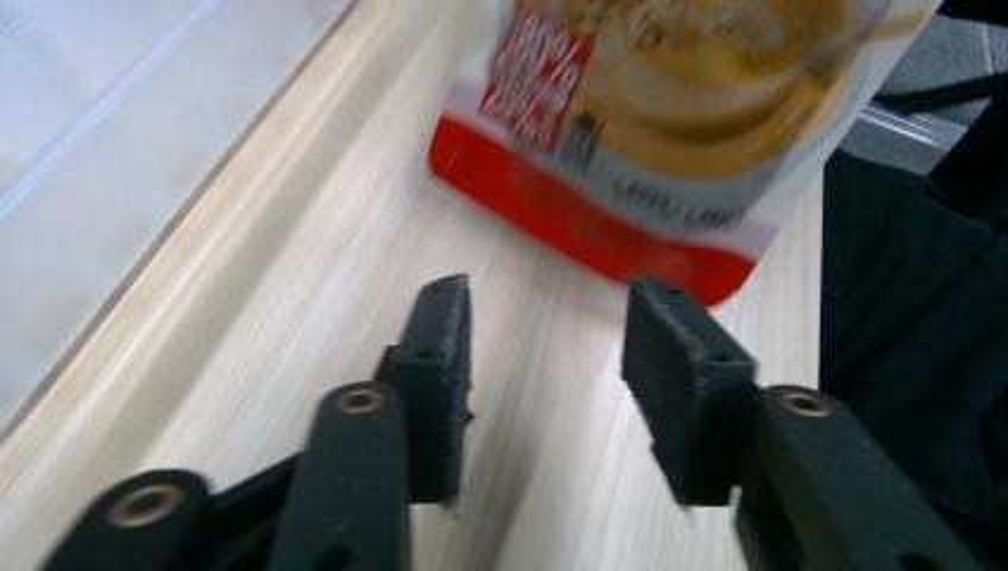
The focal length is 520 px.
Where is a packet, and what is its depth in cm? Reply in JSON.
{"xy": [643, 113], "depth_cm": 13.0}
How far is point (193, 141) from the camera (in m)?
0.14
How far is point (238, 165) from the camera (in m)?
0.16
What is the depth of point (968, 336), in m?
0.24
